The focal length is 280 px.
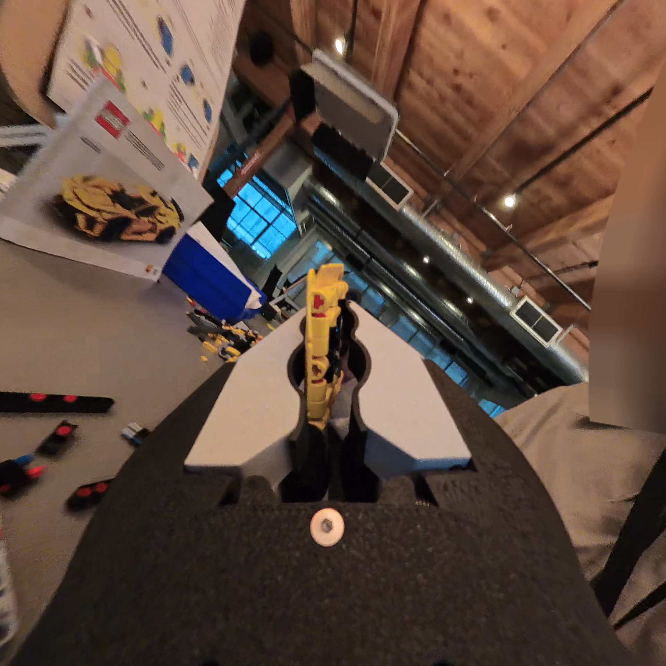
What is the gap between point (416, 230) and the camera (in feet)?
12.404

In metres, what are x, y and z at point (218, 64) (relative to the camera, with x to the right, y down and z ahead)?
(-0.206, -0.483, 0.502)

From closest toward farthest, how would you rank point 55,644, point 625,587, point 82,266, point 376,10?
point 55,644, point 625,587, point 82,266, point 376,10

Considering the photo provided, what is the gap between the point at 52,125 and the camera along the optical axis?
0.947 feet

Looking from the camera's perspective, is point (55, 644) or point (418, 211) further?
point (418, 211)

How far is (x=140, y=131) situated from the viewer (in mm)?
325

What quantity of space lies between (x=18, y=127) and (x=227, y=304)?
373mm

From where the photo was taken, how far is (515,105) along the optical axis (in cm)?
214.8

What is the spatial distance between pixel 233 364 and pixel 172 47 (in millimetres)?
547

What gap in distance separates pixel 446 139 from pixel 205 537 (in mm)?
4180

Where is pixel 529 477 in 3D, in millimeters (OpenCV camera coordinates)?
(43, 32, 62)

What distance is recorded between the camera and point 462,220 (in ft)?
13.617

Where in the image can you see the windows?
[261,223]

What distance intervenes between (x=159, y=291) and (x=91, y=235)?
15.2cm

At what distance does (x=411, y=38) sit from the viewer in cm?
266.5

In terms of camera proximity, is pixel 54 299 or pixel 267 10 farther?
pixel 267 10

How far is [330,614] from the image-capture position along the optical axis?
40 millimetres

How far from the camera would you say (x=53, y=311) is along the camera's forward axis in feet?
0.814
